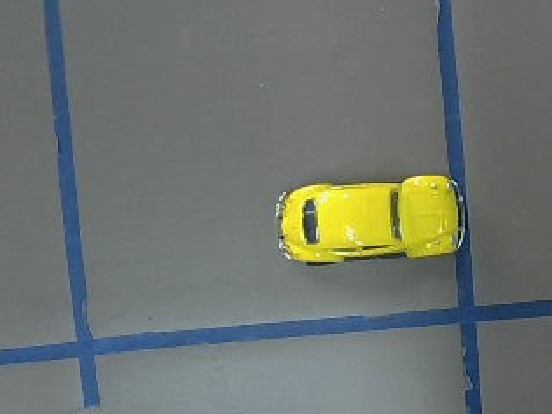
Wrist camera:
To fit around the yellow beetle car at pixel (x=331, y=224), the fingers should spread 42 mm.
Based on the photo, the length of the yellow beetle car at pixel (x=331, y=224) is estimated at 108 mm.
